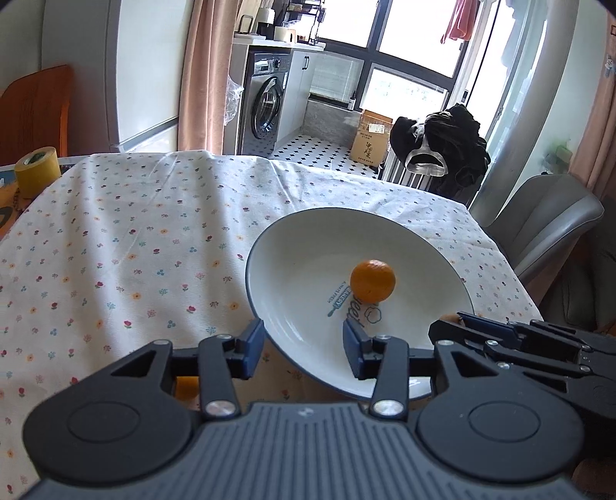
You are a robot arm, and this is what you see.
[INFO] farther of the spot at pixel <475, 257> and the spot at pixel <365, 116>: the spot at pixel <365, 116>
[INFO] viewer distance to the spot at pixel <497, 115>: 43.6 in
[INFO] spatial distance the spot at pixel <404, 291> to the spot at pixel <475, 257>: 6.9 in
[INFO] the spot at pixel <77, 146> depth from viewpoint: 28.2 in
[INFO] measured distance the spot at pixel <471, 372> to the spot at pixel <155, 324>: 8.5 in
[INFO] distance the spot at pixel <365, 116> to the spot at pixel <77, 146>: 82.9 in
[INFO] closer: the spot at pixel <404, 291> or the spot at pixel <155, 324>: the spot at pixel <155, 324>
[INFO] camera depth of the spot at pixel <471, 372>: 3.0 in
